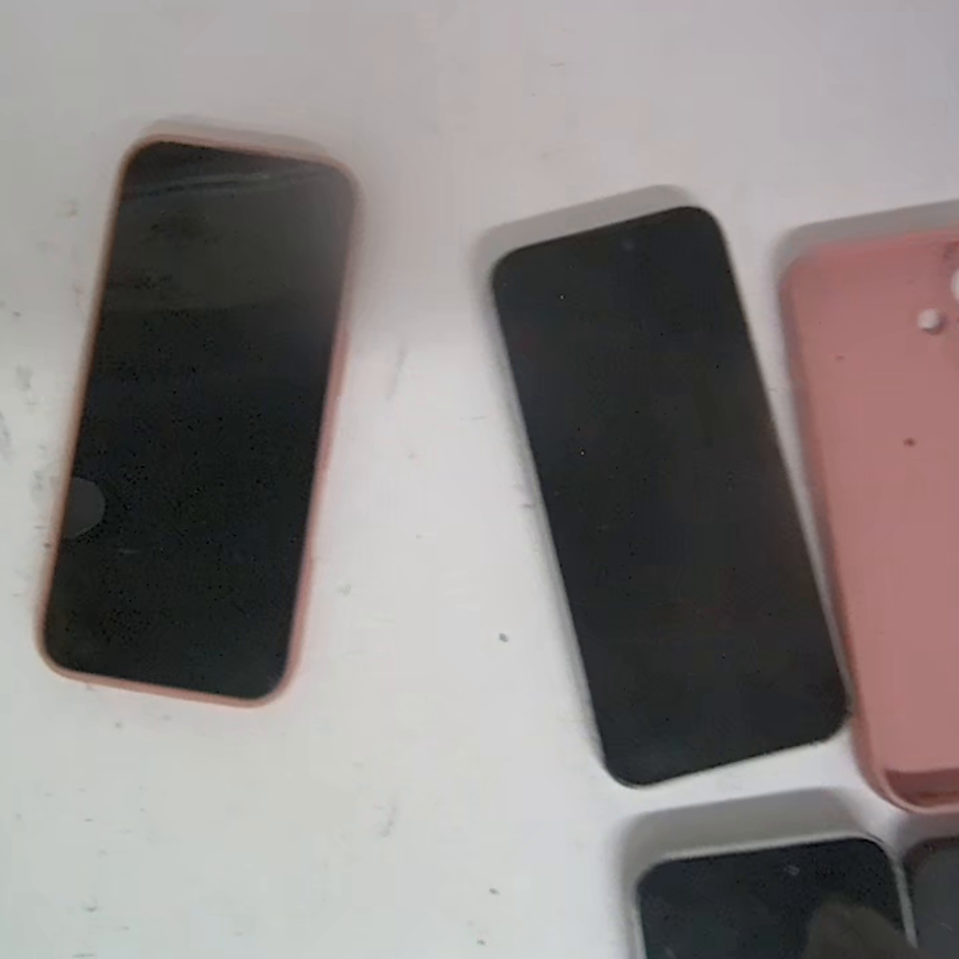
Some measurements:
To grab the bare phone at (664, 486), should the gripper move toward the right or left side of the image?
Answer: right
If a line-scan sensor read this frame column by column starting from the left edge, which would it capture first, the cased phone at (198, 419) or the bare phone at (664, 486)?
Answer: the cased phone
